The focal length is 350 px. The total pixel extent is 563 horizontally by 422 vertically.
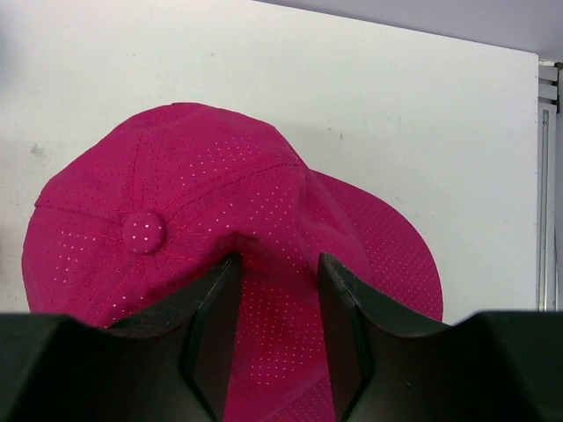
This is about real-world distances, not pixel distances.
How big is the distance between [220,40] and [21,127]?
0.267 meters

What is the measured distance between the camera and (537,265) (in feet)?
1.388

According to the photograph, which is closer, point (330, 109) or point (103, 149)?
point (103, 149)

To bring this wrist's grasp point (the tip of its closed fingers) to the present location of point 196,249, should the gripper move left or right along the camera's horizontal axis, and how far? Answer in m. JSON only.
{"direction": "left", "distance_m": 0.028}

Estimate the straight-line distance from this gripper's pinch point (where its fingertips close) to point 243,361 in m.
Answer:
0.049

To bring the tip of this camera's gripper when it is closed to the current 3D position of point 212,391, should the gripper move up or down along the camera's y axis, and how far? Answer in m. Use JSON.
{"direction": "down", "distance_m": 0.029}

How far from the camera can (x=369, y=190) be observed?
422 mm

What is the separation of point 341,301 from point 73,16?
1.746ft

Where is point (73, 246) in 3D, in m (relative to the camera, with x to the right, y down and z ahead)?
(-0.079, 0.014, 0.132)

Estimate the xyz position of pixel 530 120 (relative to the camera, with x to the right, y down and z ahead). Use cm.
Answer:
(33.3, -11.8, 45.3)

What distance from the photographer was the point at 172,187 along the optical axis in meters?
0.134

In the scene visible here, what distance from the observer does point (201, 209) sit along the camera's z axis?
131 mm

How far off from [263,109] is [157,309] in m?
0.383

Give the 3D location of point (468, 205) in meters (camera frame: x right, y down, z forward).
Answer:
(0.234, -0.006, 0.426)

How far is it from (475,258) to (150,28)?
0.502 metres

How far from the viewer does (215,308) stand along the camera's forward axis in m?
0.093

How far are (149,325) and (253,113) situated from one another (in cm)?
39.2

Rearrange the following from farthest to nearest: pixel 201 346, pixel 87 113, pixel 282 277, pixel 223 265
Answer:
pixel 87 113 → pixel 282 277 → pixel 223 265 → pixel 201 346

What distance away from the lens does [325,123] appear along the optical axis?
0.436 m

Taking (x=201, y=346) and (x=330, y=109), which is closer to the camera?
(x=201, y=346)

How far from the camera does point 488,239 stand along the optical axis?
16.53 inches

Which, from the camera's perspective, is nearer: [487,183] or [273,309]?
[273,309]

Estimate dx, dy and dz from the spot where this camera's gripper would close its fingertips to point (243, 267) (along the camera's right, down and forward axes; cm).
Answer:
(-1.3, 0.6, 0.2)

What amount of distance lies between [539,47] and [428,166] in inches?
9.25

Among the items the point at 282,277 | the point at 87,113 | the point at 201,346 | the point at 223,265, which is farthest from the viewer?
the point at 87,113

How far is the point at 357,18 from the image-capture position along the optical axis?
469 mm

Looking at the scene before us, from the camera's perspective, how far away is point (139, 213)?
0.426 feet
